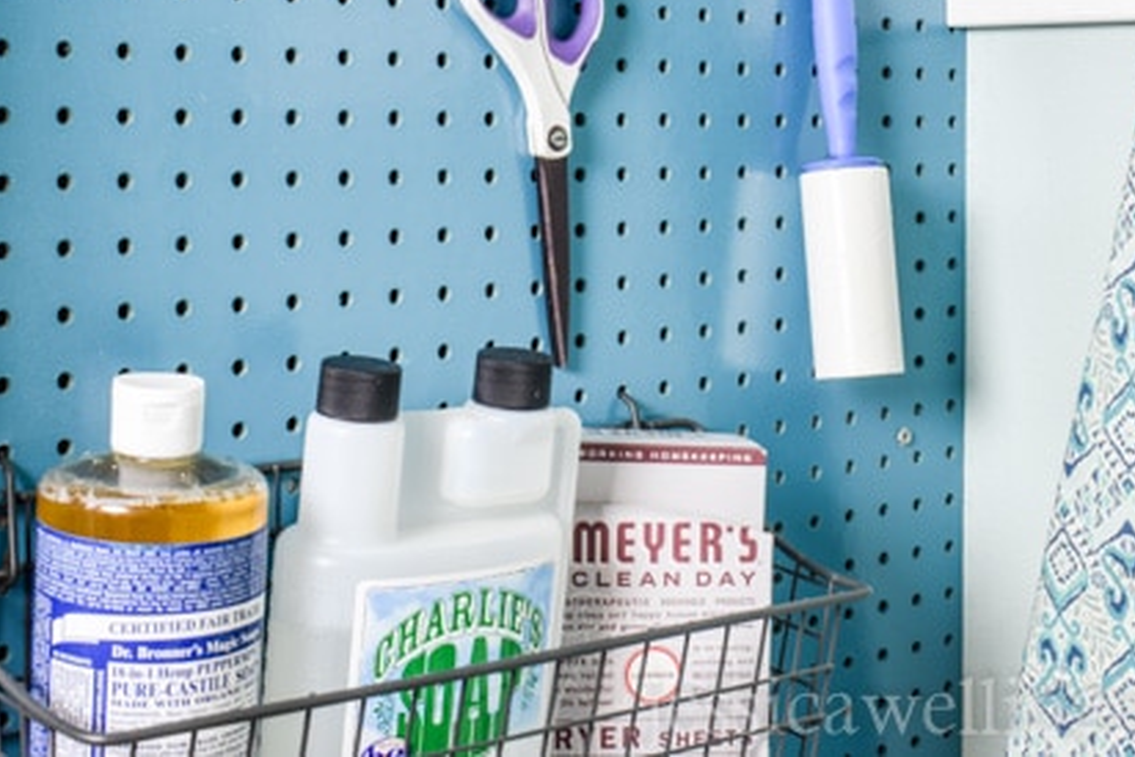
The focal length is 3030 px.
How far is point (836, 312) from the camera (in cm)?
138.7
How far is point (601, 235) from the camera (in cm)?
136.5
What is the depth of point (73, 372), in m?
1.207
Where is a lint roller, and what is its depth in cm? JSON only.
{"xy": [844, 191], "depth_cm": 138.7}
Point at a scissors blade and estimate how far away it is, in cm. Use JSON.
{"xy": [557, 251], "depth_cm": 132.3}
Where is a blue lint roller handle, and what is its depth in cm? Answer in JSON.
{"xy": [833, 39], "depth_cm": 141.1}
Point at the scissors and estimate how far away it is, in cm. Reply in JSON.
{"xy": [538, 53], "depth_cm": 131.9}
